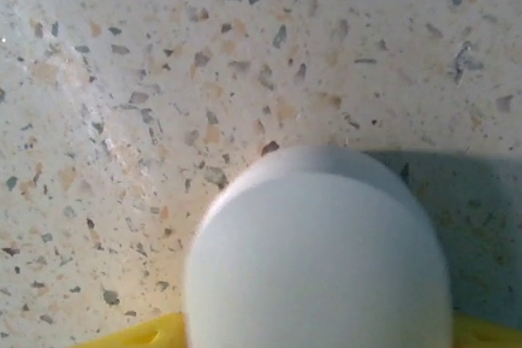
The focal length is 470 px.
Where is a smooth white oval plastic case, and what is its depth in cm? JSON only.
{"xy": [319, 301], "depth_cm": 6.8}
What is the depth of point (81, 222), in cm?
9.5
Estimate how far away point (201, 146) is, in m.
0.089
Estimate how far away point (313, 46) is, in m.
0.083
